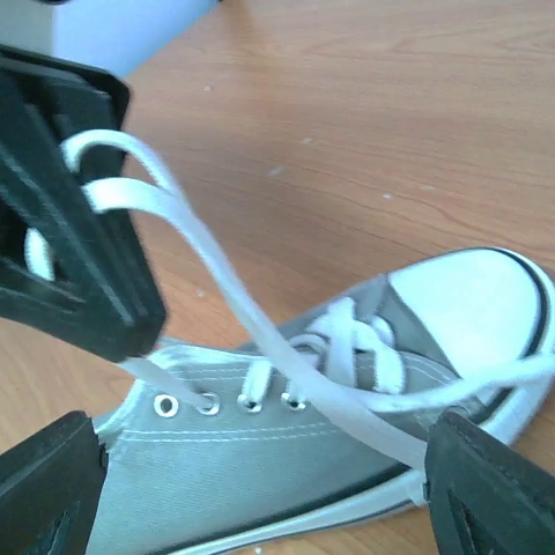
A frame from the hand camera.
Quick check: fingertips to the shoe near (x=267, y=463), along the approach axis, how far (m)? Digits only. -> 0.048
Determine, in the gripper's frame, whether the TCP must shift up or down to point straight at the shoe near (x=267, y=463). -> down
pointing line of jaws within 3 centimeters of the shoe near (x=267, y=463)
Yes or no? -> No.
